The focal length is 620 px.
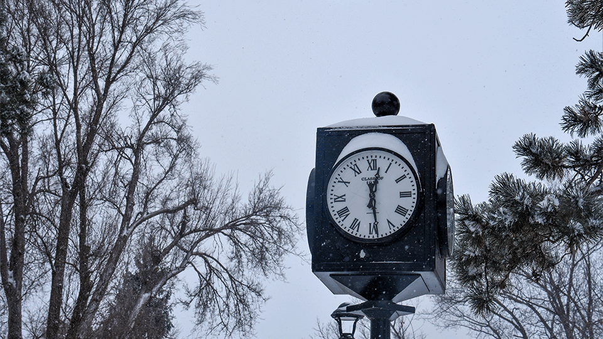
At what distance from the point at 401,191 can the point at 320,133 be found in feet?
1.66

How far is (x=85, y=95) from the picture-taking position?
41.4 ft

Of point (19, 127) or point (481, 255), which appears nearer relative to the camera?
point (481, 255)

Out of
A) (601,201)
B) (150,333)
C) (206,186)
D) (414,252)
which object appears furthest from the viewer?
(206,186)

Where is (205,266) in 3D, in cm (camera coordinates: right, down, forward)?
(-222, 225, 1433)

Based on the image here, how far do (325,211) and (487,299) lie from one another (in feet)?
5.95

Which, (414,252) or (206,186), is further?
(206,186)

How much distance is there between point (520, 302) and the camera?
1466cm

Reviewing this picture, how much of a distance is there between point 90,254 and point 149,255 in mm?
4411

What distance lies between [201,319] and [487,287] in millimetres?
11403

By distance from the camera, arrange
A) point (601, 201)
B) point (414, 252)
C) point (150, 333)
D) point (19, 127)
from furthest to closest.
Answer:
1. point (150, 333)
2. point (19, 127)
3. point (601, 201)
4. point (414, 252)

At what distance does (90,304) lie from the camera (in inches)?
359

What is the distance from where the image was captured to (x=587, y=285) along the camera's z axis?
16.0 m

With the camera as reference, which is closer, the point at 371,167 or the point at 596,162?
the point at 371,167

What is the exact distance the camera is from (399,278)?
2.59 m

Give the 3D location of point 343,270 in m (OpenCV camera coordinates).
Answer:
(0.17, 0.42, 2.58)

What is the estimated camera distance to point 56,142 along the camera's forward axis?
453 inches

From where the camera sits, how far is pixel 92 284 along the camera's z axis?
8.84 metres

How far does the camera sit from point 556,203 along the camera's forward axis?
10.9 feet

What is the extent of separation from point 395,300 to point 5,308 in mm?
9286

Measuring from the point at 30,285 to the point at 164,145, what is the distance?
493 cm

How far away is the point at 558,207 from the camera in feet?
10.9

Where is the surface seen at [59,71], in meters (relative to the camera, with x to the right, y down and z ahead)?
(-4.77, -1.93, 12.23)
